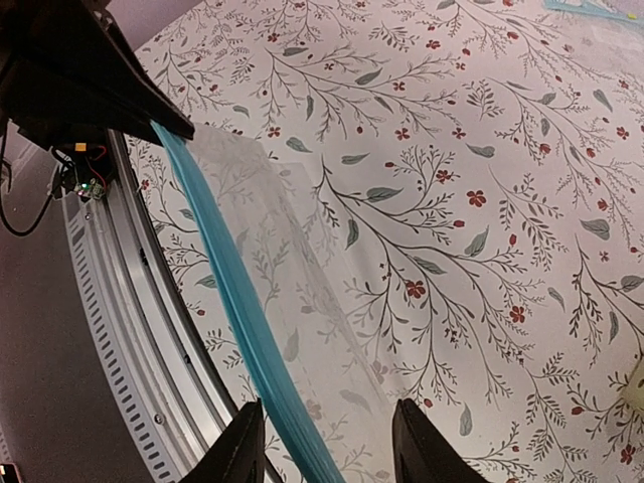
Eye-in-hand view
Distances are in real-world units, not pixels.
Euclidean distance the point at column 425, row 275 to the point at column 552, row 337 - 122 millimetres
Euclidean distance the point at column 177, row 228 to the point at column 553, row 30 - 512 millimetres
Euclidean distance the point at column 248, row 443 to the point at column 89, row 130 - 488 millimetres
the point at column 177, row 228 depth - 341 millimetres
the point at column 42, row 228 depth estimate - 412 millimetres
the point at column 553, row 30 vs the point at column 248, row 443 nearer - the point at column 248, row 443
the point at column 89, row 130 range from camera - 389 millimetres
the point at column 552, row 337 distance from lens - 228 millimetres
